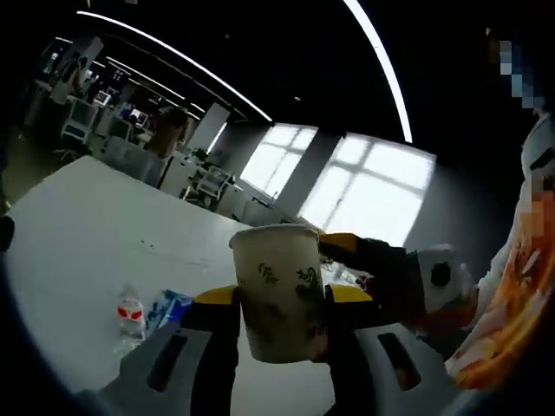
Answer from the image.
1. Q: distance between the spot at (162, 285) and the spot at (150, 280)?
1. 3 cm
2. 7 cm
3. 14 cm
1. 3 cm
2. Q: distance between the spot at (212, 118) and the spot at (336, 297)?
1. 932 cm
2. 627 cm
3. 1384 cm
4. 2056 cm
2. 627 cm
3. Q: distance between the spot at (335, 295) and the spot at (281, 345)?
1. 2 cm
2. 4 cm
2. 4 cm
